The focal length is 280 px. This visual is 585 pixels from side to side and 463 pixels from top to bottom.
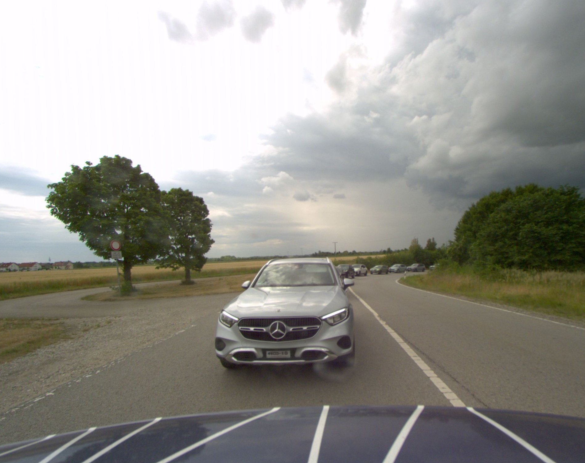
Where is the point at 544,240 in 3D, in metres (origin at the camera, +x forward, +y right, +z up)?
(15.80, 15.88, -0.54)

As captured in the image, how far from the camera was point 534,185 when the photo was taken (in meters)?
25.5

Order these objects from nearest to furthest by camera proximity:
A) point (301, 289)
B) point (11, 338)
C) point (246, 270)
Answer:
point (301, 289) < point (11, 338) < point (246, 270)

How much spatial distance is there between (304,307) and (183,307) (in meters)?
9.72

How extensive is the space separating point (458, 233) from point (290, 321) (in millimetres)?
33454

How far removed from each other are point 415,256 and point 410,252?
2348 millimetres

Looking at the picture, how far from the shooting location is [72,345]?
719 cm

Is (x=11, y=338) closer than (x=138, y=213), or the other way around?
(x=11, y=338)

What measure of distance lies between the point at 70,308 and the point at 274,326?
1509 cm

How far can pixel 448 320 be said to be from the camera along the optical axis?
7.09 metres

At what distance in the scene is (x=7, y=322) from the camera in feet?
35.9

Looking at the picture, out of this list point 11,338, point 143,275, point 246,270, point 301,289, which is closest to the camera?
point 301,289

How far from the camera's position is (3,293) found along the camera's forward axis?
73.8 feet

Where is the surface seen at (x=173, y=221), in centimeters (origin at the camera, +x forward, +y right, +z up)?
(2329, -899, 59)

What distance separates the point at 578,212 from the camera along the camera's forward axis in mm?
15674

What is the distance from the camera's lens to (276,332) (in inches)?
126

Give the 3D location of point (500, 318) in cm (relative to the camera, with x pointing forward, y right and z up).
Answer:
(718, 604, -250)

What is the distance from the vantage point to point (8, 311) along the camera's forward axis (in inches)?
571

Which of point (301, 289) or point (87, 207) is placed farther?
point (87, 207)

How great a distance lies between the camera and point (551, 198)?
1703 centimetres

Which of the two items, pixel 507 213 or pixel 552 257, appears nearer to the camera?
pixel 552 257

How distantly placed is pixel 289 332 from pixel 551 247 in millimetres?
21124

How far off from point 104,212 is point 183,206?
7506 millimetres
